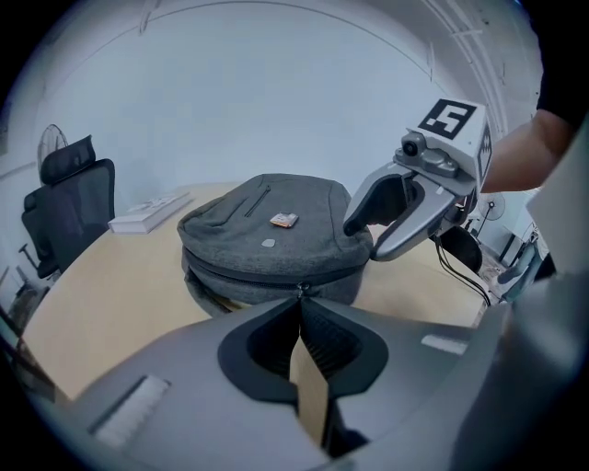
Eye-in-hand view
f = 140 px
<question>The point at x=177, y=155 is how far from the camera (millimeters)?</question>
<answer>608 millimeters</answer>
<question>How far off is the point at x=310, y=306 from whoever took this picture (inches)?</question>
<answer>3.5 inches</answer>
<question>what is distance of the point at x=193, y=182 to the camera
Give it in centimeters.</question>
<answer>72.2 centimeters</answer>
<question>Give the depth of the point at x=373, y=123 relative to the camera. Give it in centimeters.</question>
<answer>76.7 centimeters</answer>
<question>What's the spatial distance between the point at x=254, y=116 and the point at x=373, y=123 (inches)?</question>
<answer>31.8 inches</answer>
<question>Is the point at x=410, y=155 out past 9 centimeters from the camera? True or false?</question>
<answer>true</answer>
